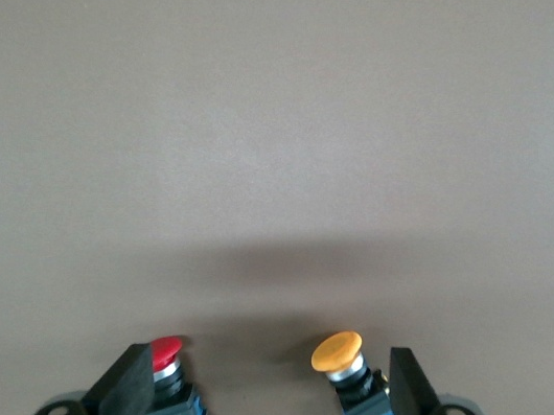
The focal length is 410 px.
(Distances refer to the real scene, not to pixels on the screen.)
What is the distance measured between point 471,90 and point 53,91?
1.001ft

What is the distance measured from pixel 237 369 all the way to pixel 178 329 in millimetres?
52

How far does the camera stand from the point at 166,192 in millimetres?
296

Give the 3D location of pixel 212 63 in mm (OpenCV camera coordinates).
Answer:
(-46, -104, 295)

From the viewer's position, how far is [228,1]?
29.5cm

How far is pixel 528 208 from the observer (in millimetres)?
296

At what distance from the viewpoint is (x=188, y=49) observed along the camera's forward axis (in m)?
0.29

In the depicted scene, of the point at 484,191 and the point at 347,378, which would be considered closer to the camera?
the point at 347,378

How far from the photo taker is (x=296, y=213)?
296 mm

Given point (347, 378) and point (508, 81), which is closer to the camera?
point (347, 378)

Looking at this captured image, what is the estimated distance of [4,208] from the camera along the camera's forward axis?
0.973 ft

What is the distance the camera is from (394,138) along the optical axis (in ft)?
0.97

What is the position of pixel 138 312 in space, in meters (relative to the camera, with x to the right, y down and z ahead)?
(-0.100, 0.076, 0.298)

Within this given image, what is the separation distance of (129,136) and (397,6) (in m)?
0.22

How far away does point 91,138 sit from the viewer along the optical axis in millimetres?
296

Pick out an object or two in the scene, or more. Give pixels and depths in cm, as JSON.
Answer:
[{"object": "red button", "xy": [168, 391], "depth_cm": 27.0}, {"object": "orange button", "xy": [347, 375], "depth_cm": 26.8}]

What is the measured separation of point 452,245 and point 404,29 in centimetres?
16.5
